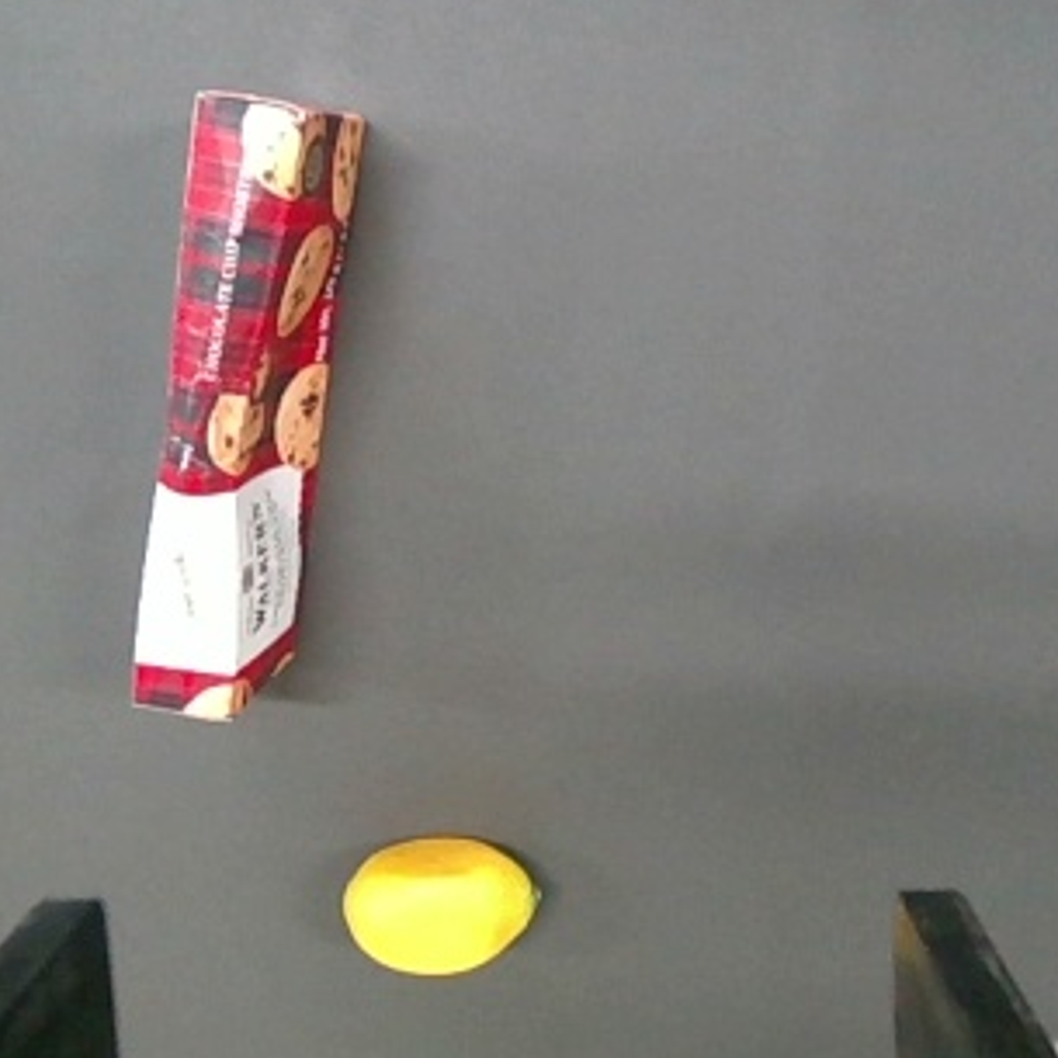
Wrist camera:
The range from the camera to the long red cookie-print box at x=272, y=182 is 0.476 meters.
